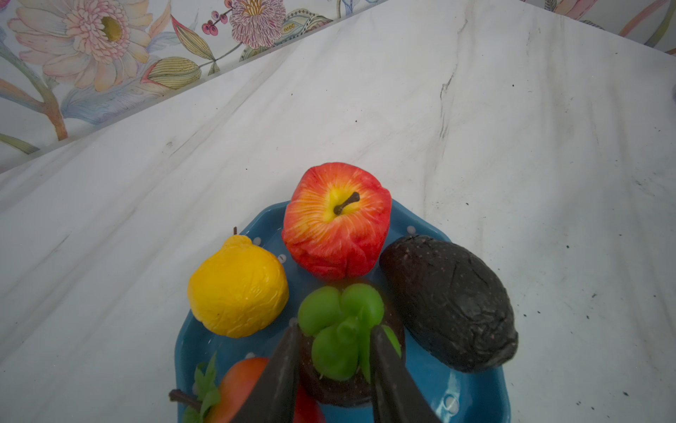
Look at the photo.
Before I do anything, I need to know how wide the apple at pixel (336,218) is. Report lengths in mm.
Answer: My estimate is 57 mm.
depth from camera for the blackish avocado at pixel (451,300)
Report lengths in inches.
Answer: The depth is 4.6 in.
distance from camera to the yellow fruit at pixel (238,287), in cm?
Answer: About 12.2 cm from the camera.
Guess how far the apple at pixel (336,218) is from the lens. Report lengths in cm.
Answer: Maybe 12.7 cm.
